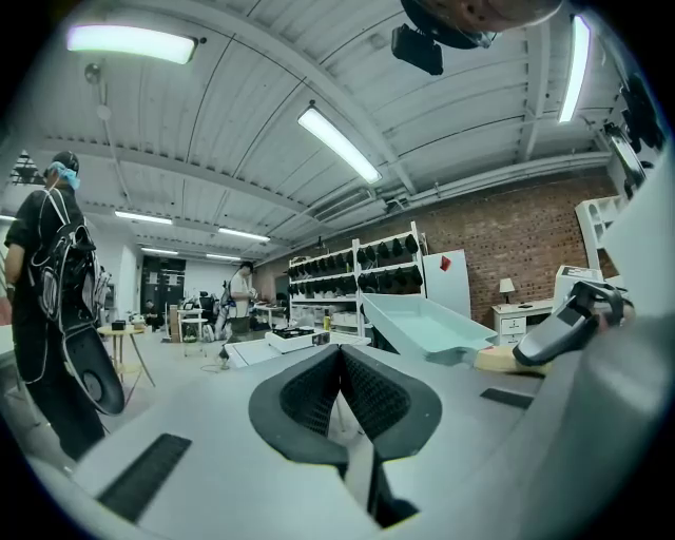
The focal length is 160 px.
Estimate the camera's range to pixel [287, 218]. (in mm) 4056
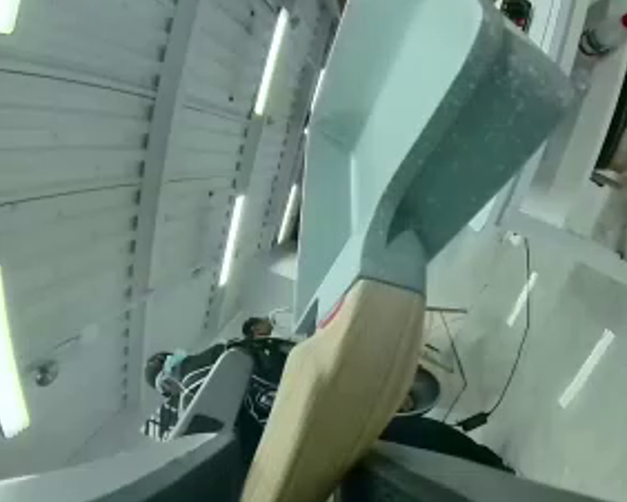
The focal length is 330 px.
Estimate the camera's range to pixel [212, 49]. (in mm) 3330
